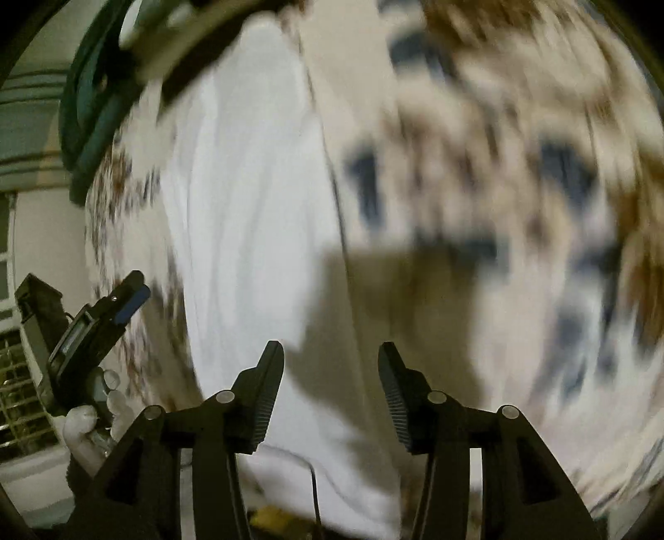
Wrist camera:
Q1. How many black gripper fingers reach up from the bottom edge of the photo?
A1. There are two black gripper fingers.

Q2. Estimate how far from the lens point (386, 354) is. [millimetres] Just the number.
A2. 103

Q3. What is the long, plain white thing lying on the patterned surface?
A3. It is a piece of white cloth.

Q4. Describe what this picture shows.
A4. A black two-fingered gripper points at a white cloth lying on a blurry cream, brown and blue patterned fabric, with another black device held by a hand at the left.

